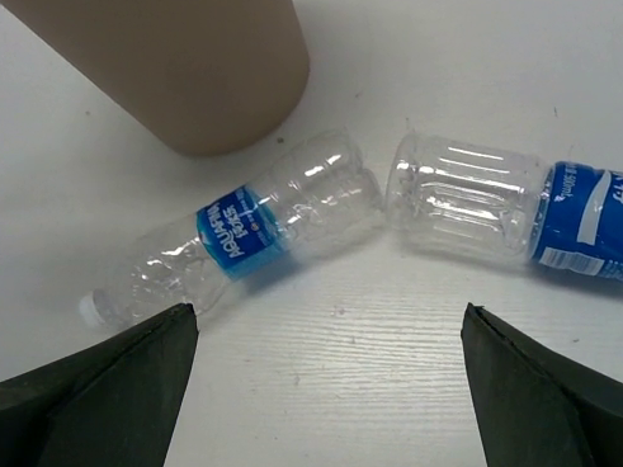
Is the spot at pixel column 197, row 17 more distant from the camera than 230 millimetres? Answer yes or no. yes
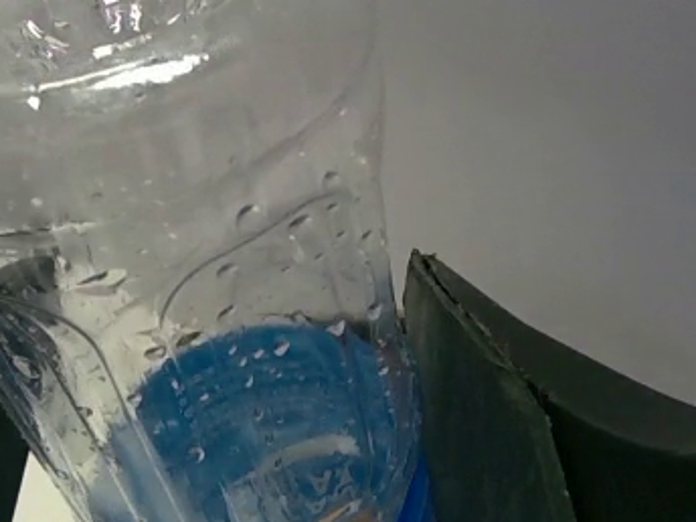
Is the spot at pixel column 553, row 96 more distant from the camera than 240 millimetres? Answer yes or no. yes
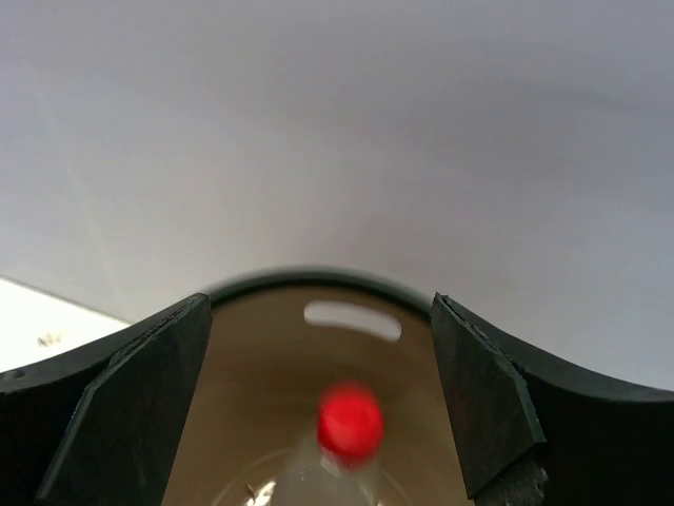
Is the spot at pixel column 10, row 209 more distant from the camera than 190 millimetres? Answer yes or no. yes
